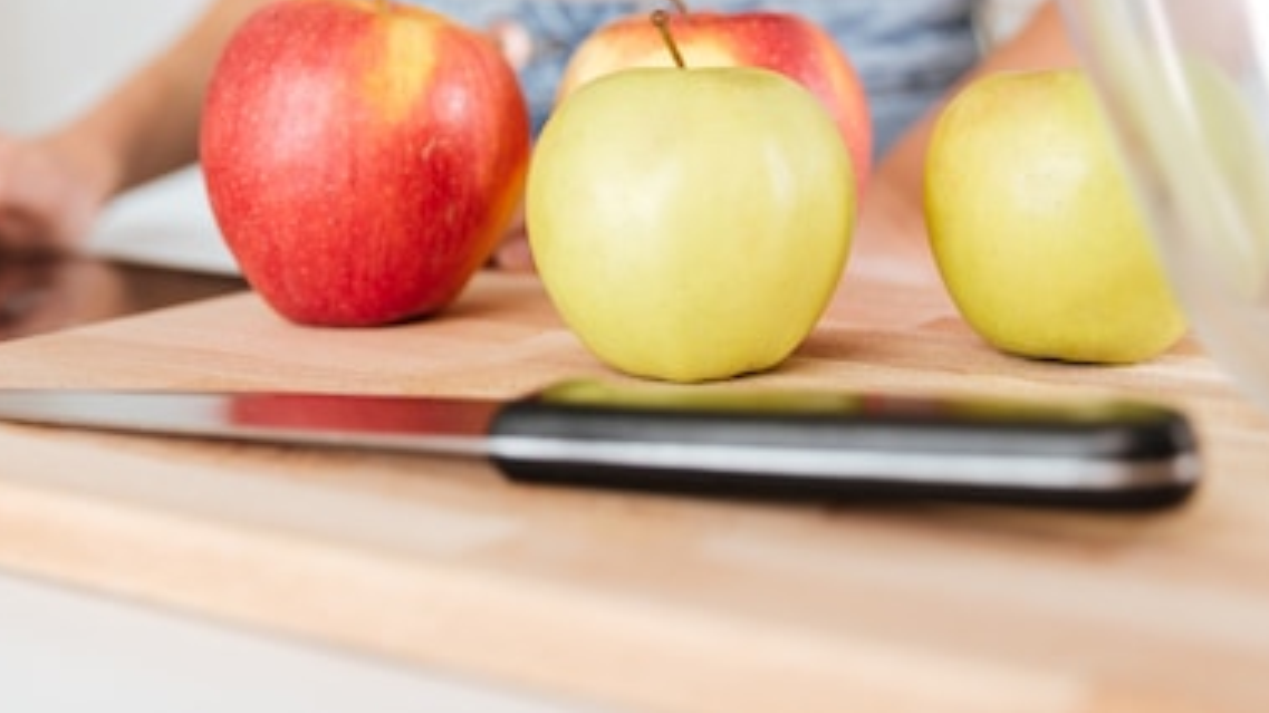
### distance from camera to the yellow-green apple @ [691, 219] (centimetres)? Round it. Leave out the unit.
76

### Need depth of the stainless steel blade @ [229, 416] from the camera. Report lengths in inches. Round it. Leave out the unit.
28

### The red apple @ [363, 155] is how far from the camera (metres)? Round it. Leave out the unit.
0.84

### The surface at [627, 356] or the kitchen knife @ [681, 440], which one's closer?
kitchen knife @ [681, 440]

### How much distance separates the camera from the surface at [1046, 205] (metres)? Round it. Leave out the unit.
0.79

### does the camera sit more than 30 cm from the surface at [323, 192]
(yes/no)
Yes.

